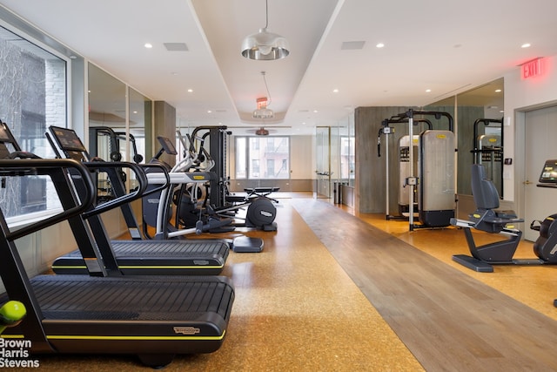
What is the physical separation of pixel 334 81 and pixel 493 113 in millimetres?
3043

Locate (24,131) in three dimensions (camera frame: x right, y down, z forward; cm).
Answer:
(-314, -67, 404)

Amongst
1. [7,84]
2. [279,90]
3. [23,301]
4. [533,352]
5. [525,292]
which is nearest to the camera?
[23,301]

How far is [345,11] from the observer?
359cm

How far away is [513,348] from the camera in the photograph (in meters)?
2.13

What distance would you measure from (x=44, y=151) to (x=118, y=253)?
2.10 meters

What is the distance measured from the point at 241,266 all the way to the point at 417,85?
510 centimetres

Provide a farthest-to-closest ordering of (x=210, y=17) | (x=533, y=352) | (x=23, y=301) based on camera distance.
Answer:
(x=210, y=17)
(x=533, y=352)
(x=23, y=301)

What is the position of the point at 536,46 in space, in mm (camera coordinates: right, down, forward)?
(3573, -1928, 4512)

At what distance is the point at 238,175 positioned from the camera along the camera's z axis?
54.8 feet

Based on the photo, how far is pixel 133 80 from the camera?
20.4 ft

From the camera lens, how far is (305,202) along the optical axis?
11562mm

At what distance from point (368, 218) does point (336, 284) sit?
4712 millimetres

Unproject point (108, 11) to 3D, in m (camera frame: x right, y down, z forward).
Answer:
(-1.85, -1.89, 3.55)

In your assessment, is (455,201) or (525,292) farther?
(455,201)

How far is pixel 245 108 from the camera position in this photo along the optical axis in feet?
36.7

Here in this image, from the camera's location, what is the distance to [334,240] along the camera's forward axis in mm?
5312

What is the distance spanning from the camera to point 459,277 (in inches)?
138

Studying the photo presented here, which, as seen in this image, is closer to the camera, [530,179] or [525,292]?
[525,292]

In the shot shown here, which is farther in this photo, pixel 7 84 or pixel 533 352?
pixel 7 84

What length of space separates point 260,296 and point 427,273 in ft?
6.35

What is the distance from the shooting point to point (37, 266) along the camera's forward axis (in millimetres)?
3738

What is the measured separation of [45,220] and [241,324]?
1482 millimetres
